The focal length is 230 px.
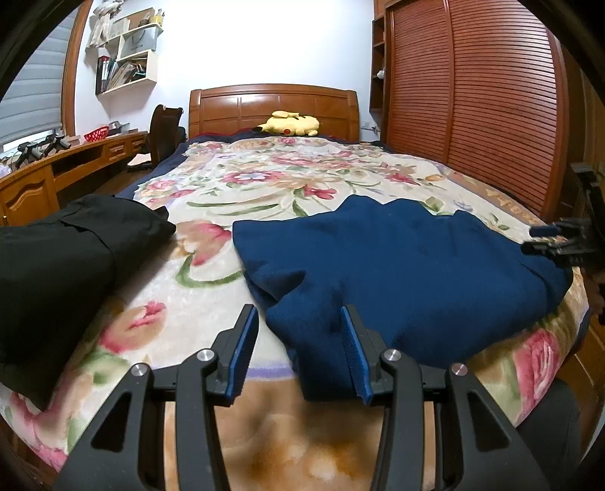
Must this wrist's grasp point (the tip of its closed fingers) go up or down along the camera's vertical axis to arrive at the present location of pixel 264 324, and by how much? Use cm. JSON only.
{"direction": "down", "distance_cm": 3.2}

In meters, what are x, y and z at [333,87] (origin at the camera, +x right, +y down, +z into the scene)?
(0.294, -1.467, 1.693)

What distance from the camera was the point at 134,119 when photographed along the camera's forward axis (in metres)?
1.416

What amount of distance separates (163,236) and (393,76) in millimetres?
1905

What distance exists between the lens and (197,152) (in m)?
1.233

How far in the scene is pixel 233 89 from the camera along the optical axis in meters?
1.509

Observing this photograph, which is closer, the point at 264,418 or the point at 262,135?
the point at 264,418

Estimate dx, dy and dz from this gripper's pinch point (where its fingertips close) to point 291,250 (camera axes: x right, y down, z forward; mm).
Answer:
(-10, -35, 142)

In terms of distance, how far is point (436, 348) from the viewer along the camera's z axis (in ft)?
0.417

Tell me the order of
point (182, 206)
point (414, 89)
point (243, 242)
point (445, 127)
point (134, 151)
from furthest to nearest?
point (134, 151) → point (414, 89) → point (445, 127) → point (182, 206) → point (243, 242)

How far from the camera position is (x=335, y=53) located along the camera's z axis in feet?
4.963

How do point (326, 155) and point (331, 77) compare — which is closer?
point (326, 155)

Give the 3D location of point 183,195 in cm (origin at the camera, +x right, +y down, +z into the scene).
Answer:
(-31.0, -14.5, 54.5)

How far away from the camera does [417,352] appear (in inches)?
5.07

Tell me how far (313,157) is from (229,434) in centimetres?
118.0

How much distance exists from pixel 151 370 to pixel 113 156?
1.682 metres

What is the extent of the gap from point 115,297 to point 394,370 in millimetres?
290

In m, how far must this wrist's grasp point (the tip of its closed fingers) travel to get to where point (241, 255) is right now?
0.175

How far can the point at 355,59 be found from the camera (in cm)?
156.9

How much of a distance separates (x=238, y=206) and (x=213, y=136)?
4.414 feet

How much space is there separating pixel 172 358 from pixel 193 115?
1.947 m

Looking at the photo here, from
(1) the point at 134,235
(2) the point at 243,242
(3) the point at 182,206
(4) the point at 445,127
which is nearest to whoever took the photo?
(1) the point at 134,235

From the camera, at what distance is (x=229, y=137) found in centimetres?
147.3

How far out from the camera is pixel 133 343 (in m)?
0.157

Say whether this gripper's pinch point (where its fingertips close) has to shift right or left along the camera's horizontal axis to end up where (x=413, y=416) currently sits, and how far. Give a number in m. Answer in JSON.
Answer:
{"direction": "right", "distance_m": 0.031}

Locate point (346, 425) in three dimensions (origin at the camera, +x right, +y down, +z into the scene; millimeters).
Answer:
(29, 110, 114)

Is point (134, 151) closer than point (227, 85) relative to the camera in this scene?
Yes
